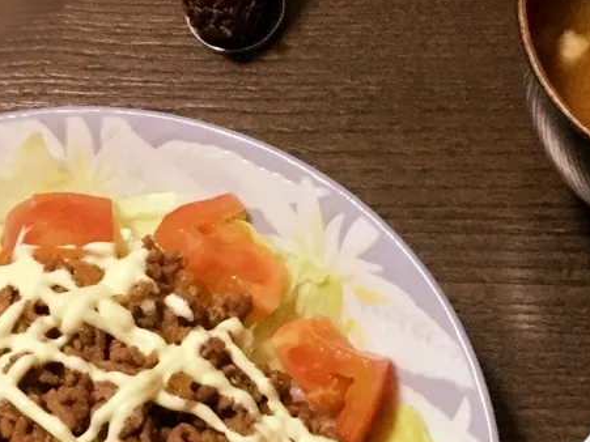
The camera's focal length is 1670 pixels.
- Please determine how far apart the spot at (365, 364) and the tomato wedge located at (335, 375) are. Roughly is fine.
- 1 centimeter
- What distance is the tomato wedge located at (335, 375) from the camera at?
1: 25 centimeters 2: 50 centimeters
- 2: 50 centimeters
- Could you estimate how far the spot at (340, 144) is from the camera?
1: 54 centimeters 2: 29 centimeters
- 1: 54 centimeters
- What is the depth value of the spot at (139, 434)?
1: 48 centimeters 2: 93 centimeters
- 1: 48 centimeters
- Estimate the distance from the camera to the spot at (215, 302).
1: 50 centimeters 2: 16 centimeters 3: 34 centimeters 4: 23 centimeters
- 1: 50 centimeters
- How far is the spot at (365, 364) from where the picture was taken?
1: 50 centimeters 2: 27 centimeters
- 1: 50 centimeters
